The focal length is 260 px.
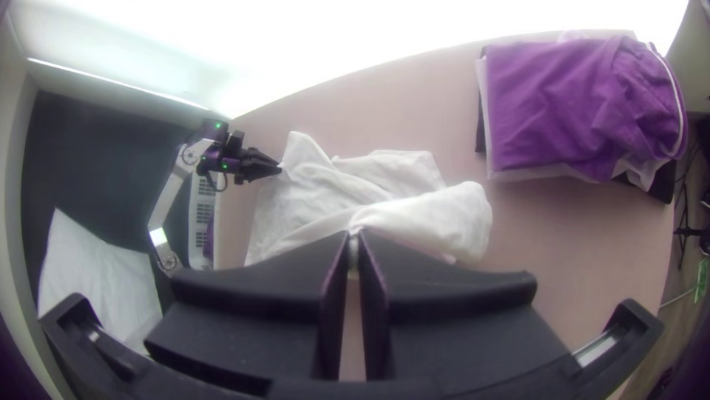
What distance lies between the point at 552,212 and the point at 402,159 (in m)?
0.250

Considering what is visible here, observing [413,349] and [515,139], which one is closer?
[413,349]

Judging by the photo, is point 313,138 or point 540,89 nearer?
point 540,89

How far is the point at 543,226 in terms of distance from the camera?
0.270 meters

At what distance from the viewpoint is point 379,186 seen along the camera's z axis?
43.1 cm

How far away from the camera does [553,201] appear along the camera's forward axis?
0.873 feet

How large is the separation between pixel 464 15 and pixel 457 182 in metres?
0.319

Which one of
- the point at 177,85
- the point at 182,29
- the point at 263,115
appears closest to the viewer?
the point at 182,29

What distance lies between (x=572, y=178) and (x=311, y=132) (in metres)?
0.518

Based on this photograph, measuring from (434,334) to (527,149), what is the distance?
0.265 meters

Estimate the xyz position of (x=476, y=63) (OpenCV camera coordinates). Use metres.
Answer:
(0.177, -0.156, 0.319)

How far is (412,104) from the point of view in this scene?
42.6cm

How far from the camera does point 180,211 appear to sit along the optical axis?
1.124 meters

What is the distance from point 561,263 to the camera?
0.792 ft

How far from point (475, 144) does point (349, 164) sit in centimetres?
22.8

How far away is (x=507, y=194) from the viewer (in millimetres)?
310

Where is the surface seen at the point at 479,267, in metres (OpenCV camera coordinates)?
(0.178, 0.140, 0.316)

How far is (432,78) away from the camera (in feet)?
1.338

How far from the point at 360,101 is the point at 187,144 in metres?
0.414

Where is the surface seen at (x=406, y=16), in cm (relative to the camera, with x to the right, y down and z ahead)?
(11.0, -33.4, 47.4)

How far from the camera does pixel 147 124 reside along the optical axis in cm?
127.7

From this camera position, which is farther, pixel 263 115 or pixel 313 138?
pixel 263 115

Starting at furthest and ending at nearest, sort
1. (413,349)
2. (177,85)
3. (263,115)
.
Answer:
(177,85) → (263,115) → (413,349)
